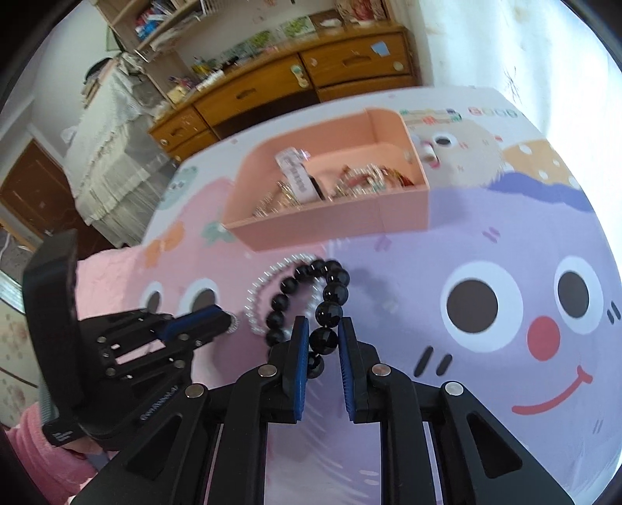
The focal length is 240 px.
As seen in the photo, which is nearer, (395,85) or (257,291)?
(257,291)

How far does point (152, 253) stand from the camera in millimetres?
324

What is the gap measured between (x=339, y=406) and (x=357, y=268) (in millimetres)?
106

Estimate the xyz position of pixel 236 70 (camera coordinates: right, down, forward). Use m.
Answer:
(-0.322, -0.745, 0.628)

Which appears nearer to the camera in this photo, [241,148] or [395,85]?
[241,148]

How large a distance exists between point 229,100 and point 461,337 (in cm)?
101.4

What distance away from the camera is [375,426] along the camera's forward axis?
0.428ft

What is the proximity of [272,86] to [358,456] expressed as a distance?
38.06 inches

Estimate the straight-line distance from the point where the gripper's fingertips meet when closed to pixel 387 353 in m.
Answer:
0.05

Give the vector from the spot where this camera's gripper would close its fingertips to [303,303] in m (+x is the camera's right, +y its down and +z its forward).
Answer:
(-0.015, -0.008, 0.058)

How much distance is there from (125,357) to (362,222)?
367 millimetres

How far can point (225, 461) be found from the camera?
3.8cm

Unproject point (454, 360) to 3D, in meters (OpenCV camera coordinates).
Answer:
(0.089, 0.062, 0.133)

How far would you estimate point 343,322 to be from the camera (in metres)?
0.12

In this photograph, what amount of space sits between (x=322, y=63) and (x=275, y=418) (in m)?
0.87

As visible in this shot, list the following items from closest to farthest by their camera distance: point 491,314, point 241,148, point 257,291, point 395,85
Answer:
point 491,314, point 257,291, point 241,148, point 395,85

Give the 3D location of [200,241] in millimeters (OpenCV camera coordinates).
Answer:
(-157, -33, 280)

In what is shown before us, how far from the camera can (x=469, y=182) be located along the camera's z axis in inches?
7.33

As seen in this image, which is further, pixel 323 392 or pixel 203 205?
pixel 203 205

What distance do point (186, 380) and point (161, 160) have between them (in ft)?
4.51

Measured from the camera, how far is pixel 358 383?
0.07 m

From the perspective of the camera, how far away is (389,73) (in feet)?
1.85

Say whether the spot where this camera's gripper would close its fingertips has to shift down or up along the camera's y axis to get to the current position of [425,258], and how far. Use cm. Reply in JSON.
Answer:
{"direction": "up", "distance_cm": 4.3}

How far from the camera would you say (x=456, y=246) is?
167mm

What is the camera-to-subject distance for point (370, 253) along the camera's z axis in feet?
0.62

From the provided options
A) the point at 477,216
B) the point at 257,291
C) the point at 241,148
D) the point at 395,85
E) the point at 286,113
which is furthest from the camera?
the point at 286,113

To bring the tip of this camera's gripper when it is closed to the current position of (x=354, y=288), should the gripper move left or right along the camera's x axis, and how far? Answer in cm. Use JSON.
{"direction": "right", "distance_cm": 2.4}
